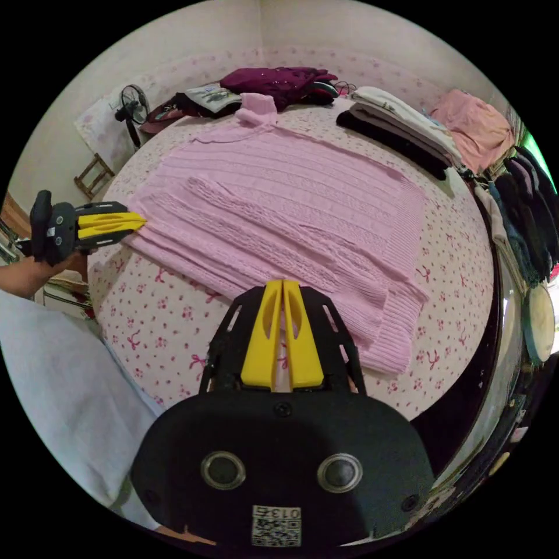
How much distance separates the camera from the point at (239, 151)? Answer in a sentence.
From where the picture was taken, the point at (239, 151) is about 11.7 in away.

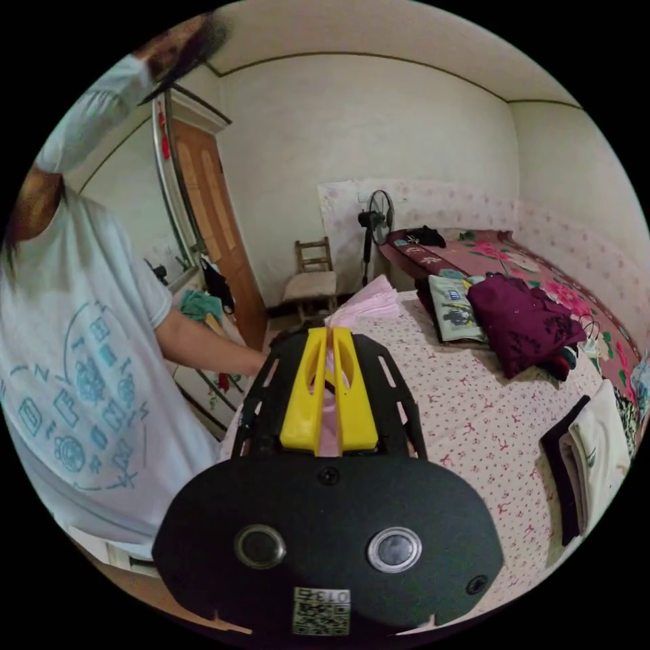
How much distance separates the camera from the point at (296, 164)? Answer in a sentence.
From where the picture was taken, the point at (296, 164) is about 53.9 in away.

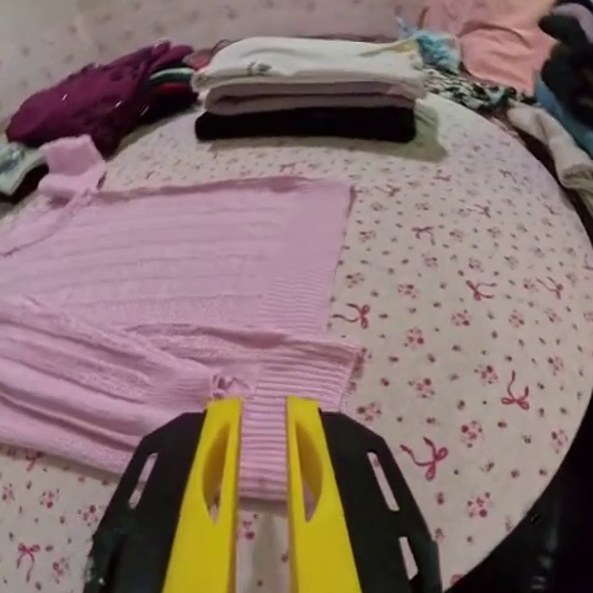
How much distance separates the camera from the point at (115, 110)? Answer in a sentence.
From where the picture was taken, the point at (115, 110) is about 26.8 in away.

